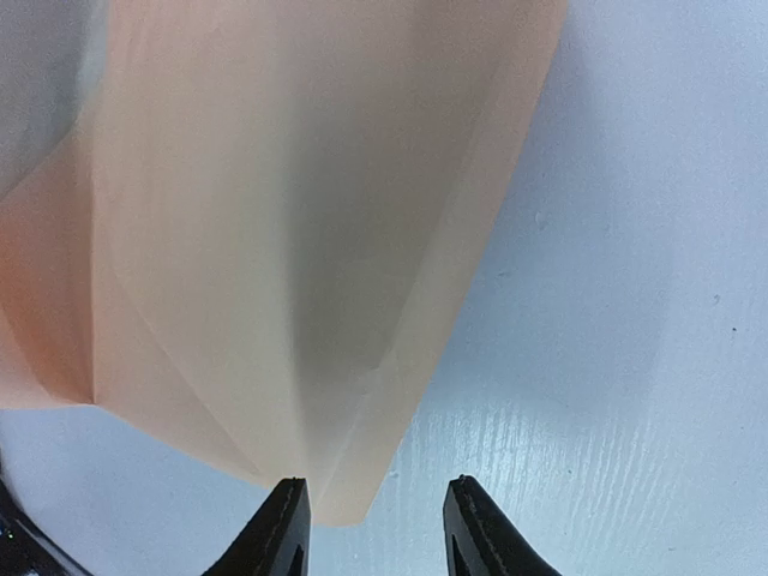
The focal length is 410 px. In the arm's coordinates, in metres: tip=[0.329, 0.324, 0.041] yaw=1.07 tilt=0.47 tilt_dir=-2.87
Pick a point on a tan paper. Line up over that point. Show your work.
Tan paper: pixel (241, 255)
Going straight down, the gripper lands at: (424, 423)
Error right in the picture ~ -0.068 m
Error up in the picture ~ 0.056 m
Picture right, in the arm's axes = (cos(yaw), sin(yaw)) = (cos(1.07), sin(1.07)) = (0.480, 0.877)
Picture up, in the arm's axes = (-sin(yaw), cos(yaw)) = (-0.877, 0.480)
Move = error right * picture right + error up * picture up = -0.068 * (0.480, 0.877) + 0.056 * (-0.877, 0.480) = (-0.082, -0.033) m
New position = tip + move = (0.329, 0.324) + (-0.082, -0.033) = (0.247, 0.291) m
Distance to move = sqrt((-0.082)**2 + (-0.033)**2) = 0.088 m
Lined up already (within 0.02 m)? 0.088 >= 0.02, so no
